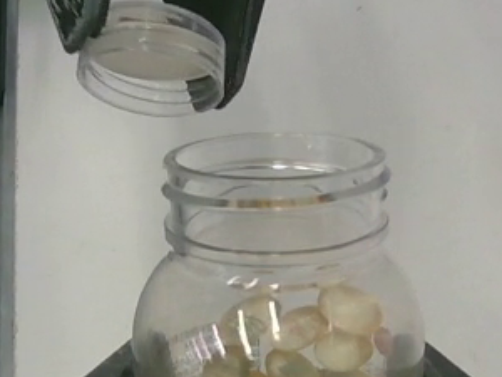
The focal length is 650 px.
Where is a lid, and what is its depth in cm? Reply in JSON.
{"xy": [154, 62], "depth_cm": 16.6}
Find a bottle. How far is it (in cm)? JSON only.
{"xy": [280, 330], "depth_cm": 9.6}
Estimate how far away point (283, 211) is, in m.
0.091
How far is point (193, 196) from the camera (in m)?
0.092
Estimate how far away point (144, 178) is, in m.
0.446
